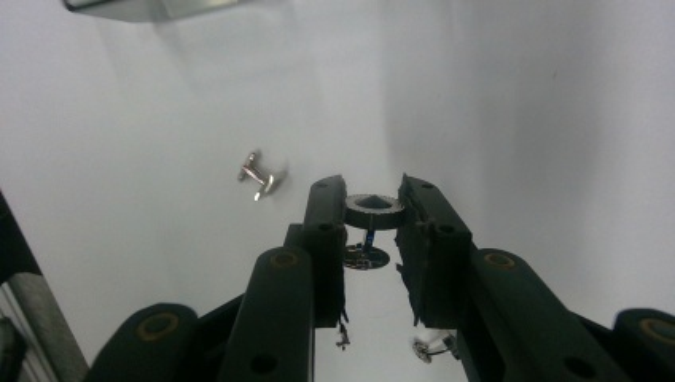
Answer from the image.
Operator: Looking at this photo, what's the depth of the point at (613, 174)?
Robot: ~170 mm
Operator: nearer the camera? the point at (510, 194) or the small silver cufflink near (371, 212)
Robot: the small silver cufflink near (371, 212)
Operator: how far is the point at (613, 174) from the small silver cufflink near (371, 212) in real life
Robot: ~149 mm
Operator: How far is it from the point at (510, 194) over to the point at (64, 182)?
Robot: ~236 mm
Operator: In this picture, how far from the camera is the point at (64, 182)?
Robot: ~186 mm
Operator: What depth does the camera see the point at (395, 194) at?
Robot: ~179 mm
Operator: What is the distance between the point at (238, 136) and the point at (395, 194), measured point to point?
Robot: ~85 mm
